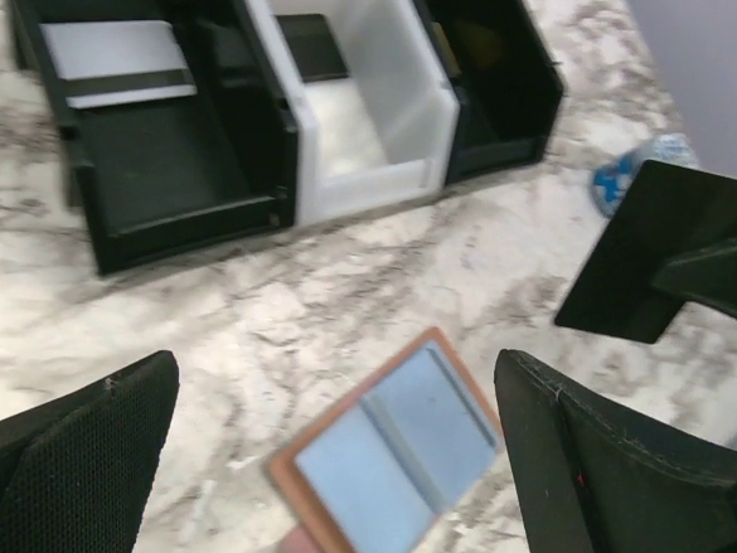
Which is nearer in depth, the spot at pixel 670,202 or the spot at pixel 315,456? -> spot at pixel 670,202
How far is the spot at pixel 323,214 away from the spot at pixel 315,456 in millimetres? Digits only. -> 150
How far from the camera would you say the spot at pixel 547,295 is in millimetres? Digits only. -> 471
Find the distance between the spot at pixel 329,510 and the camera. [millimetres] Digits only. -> 315
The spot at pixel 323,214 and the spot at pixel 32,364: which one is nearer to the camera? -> spot at pixel 32,364
